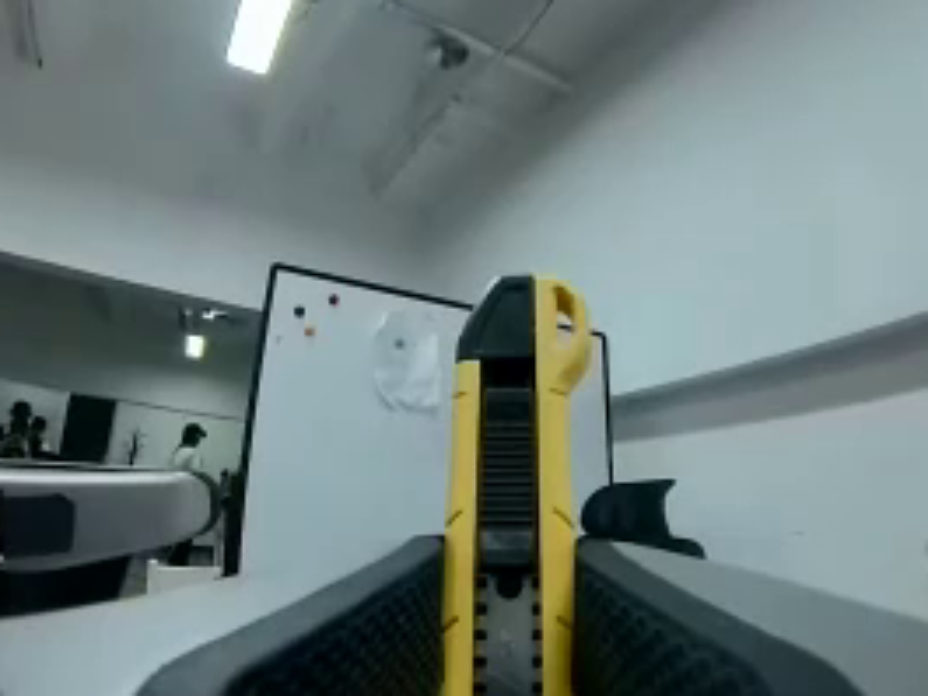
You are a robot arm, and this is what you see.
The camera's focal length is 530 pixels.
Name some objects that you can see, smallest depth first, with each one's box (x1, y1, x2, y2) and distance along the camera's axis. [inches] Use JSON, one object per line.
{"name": "whiteboard", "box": [238, 266, 609, 581], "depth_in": 51.6}
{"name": "whiteboard", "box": [105, 402, 245, 479], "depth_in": 179.2}

